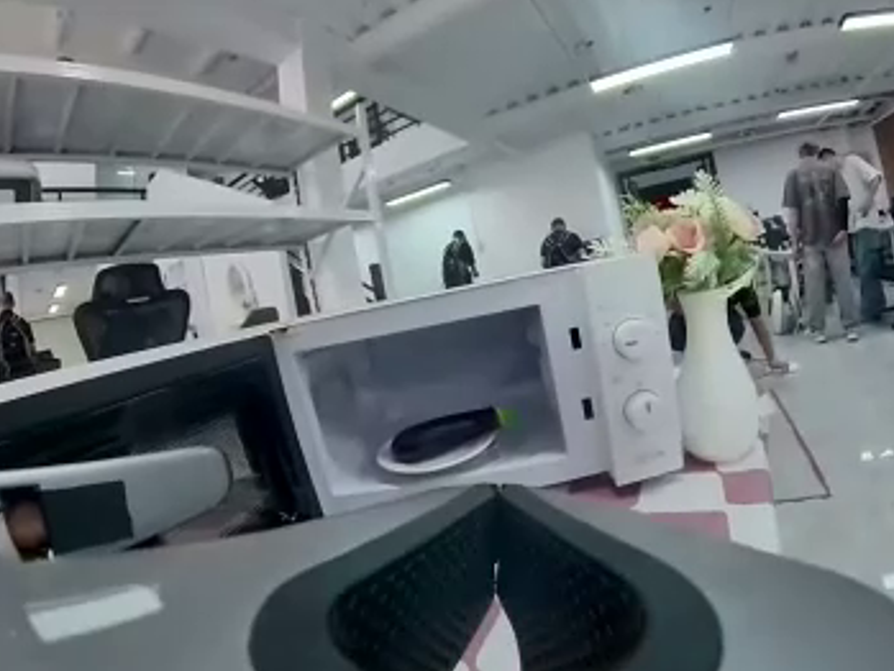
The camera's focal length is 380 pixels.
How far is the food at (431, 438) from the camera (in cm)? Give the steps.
Real span ≈ 13.4 cm
Edges: (392, 455), (496, 411)
Span in the image = √((496 − 392)² + (455 − 411)²) = 113 px
Distance from the camera = focal length × real span ÷ span in the image = 380 × 13.4 ÷ 113 = 45.1 cm
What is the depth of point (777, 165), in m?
4.252
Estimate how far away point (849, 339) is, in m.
2.530
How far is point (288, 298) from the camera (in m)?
3.786
